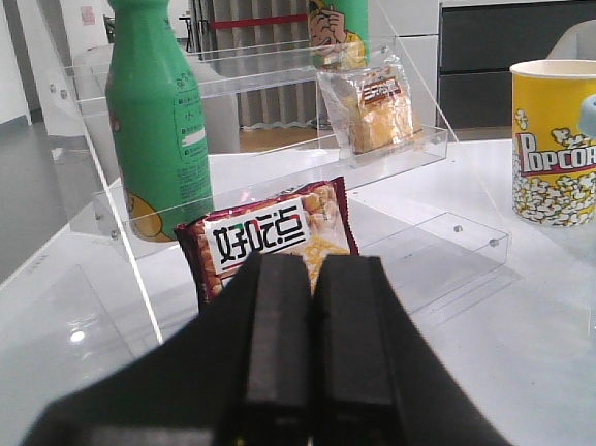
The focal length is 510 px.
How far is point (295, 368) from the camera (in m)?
0.079
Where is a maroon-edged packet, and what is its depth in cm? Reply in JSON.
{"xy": [268, 240], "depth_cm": 37.0}
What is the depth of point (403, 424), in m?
0.065
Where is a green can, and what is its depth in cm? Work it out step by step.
Pixel: (336, 1)
Edge pixels: (309, 10), (366, 9)
Span in the image = sqrt((366 - 309)^2 + (10 - 9)^2) = 57 px
True span: about 6.0 cm
Distance = focal length * true span / span in the image = 510 * 6.0 / 57 = 53.7 cm
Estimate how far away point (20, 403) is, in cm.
37.3
